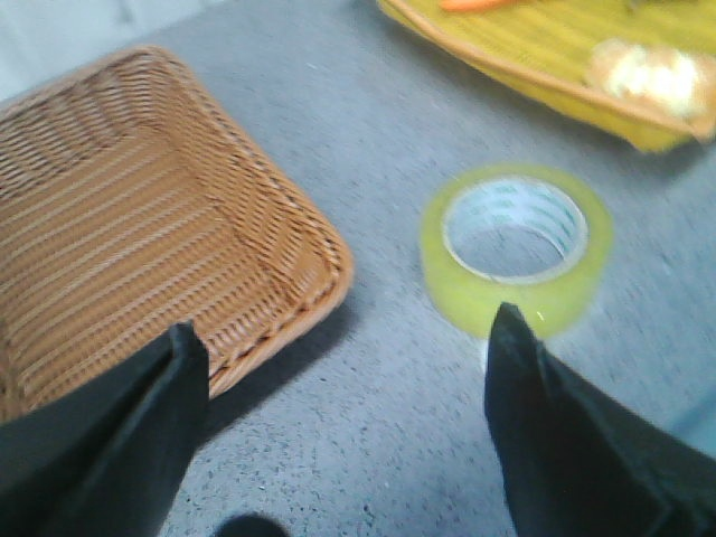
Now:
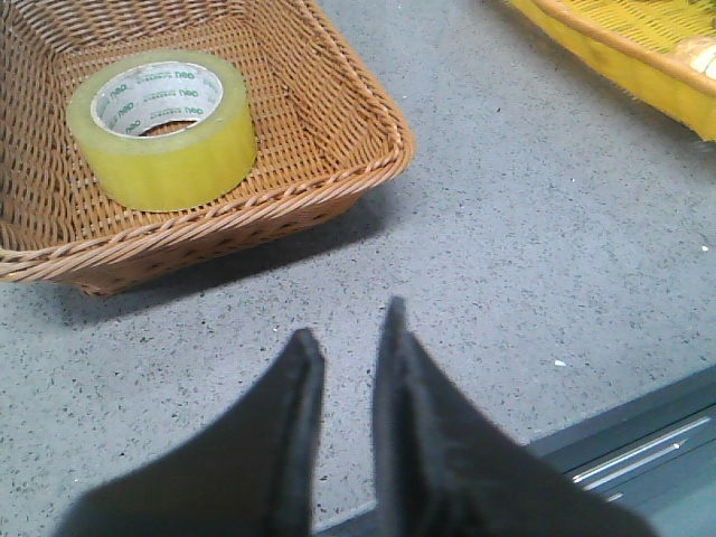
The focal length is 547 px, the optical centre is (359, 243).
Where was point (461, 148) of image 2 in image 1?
[404, 216]
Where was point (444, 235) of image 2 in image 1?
[408, 324]
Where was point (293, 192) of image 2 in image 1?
[241, 354]
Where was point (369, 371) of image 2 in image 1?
[367, 507]
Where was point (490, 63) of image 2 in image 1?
[413, 108]
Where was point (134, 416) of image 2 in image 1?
out of view
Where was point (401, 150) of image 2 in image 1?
[340, 272]
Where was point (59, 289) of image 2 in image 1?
hidden
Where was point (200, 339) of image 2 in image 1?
[188, 517]
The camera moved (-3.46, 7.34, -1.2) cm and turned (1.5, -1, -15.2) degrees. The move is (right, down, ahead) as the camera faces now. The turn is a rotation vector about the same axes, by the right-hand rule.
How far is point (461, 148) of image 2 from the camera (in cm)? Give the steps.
Same point in image 1: (404, 216)
Lens distortion: small
Without the rotation = (404, 216) rotated by (-1.5, 1, 15.2) degrees = (417, 244)
Shift in y = 244 - 148 = 96 px
Pixels from centre = 244 - 243 = 1 px
Depth = (focal length * move down - pixels from centre * move ahead) / shift = (547 * 7.34 - 1 * (-1.2)) / 96 = (4014.98 - (-1.2)) / 96 = 4016.18 / 96 = 41.8 cm
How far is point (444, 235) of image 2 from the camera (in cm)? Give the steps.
Same point in image 1: (408, 324)
Lens distortion: small
Without the rotation = (408, 324) rotated by (-1.5, 1, 15.2) degrees = (393, 350)
Shift in y = 350 - 235 = 115 px
Pixels from centre = 350 - 243 = 107 px
Depth = (focal length * move down - pixels from centre * move ahead) / shift = (547 * 7.34 - 107 * (-1.2)) / 115 = (4014.98 - (-128.4)) / 115 = 4143.38 / 115 = 36.0 cm
